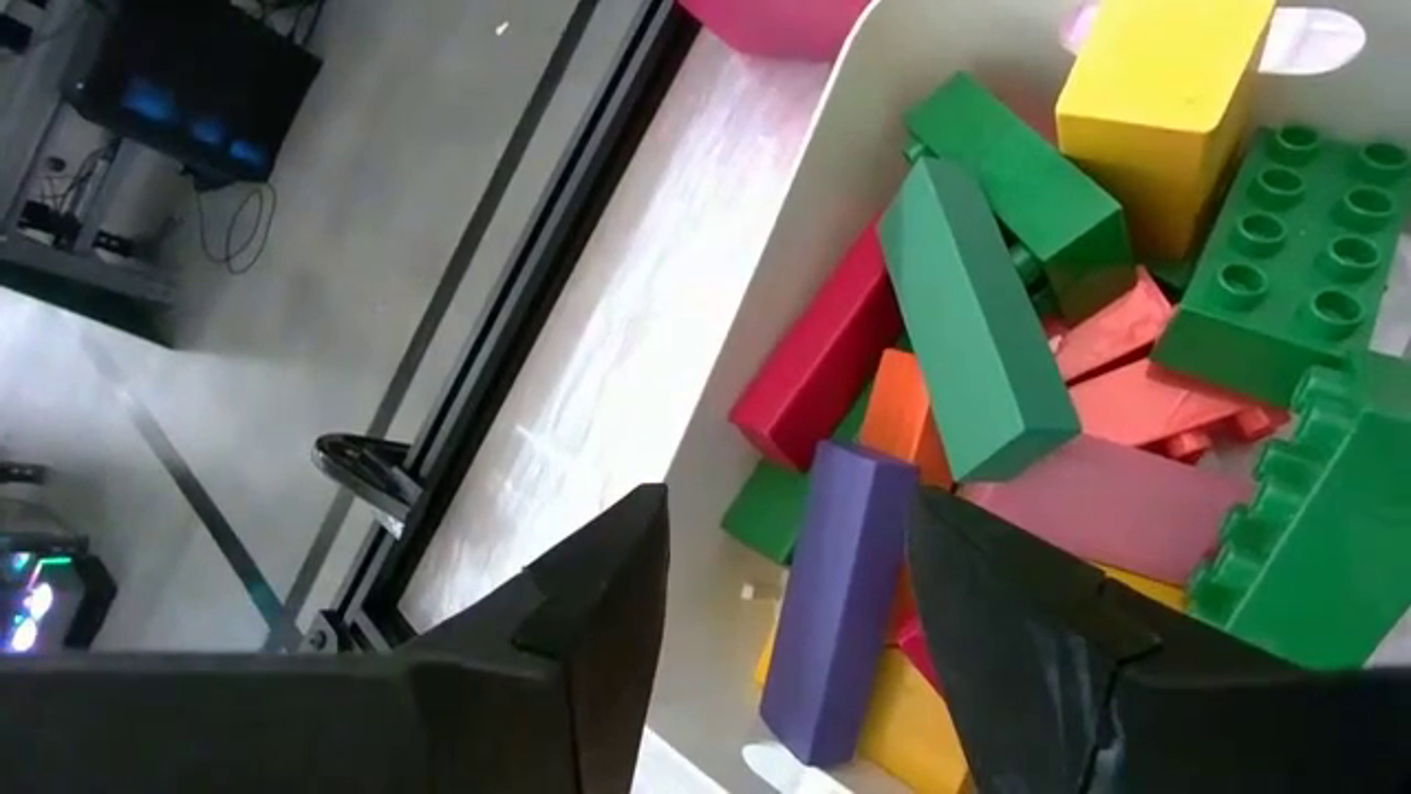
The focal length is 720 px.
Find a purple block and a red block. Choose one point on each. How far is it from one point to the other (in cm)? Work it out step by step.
Purple block: at (830, 640), depth: about 16.6 cm
Red block: at (821, 365), depth: about 18.5 cm
Gap across the image: about 6.5 cm
Depth gap = 18.5 - 16.6 = 1.9 cm
Distance = sqrt(gap across the image^2 + depth gap^2) = sqrt(6.5^2 + 1.9^2) = 6.8 cm
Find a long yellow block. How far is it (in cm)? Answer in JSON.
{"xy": [1154, 100], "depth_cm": 14.0}
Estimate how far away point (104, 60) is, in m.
1.923
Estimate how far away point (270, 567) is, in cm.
186.3
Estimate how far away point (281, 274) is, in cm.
216.2
